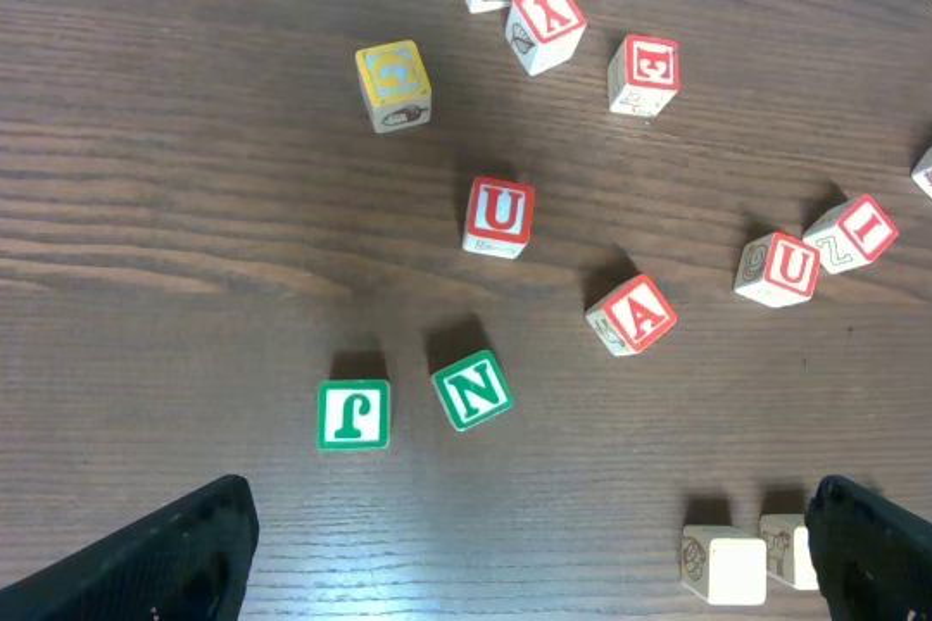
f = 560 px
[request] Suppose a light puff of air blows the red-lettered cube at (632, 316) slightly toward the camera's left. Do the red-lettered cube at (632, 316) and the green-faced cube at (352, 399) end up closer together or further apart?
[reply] closer together
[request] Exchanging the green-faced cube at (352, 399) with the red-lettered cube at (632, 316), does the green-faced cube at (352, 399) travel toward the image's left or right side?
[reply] right
